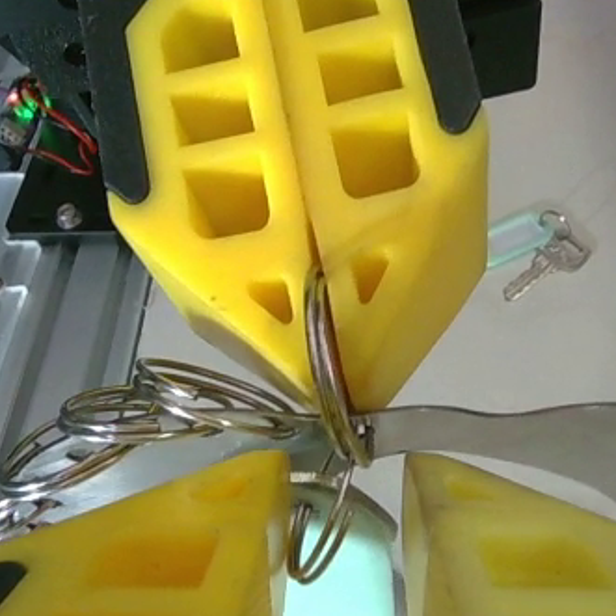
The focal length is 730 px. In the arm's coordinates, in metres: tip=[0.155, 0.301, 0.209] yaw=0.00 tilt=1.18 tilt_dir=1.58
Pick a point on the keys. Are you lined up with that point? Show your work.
Keys: pixel (549, 261)
Where the gripper would land if lowered vertically: (349, 486)
Offset right in the image ≈ 0.096 m
Offset up in the image ≈ 0.188 m
Image right, in the arm's axes = (cos(yaw), sin(yaw)) = (cos(0.00), sin(0.00)) = (1.000, 0.000)
Image up, in the arm's axes = (-sin(yaw), cos(yaw)) = (0.000, 1.000)
Move = offset right × image right + offset up × image up = 0.096 × (1.000, 0.000) + 0.188 × (0.000, 1.000) = (0.096, 0.188) m
Goal = tip + move = (0.155, 0.301) + (0.096, 0.188) = (0.251, 0.489) m
Distance to move = √(0.096² + 0.188²) = 0.211 m
Lined up (within 0.02 m)? 0.211 ≥ 0.02, so no
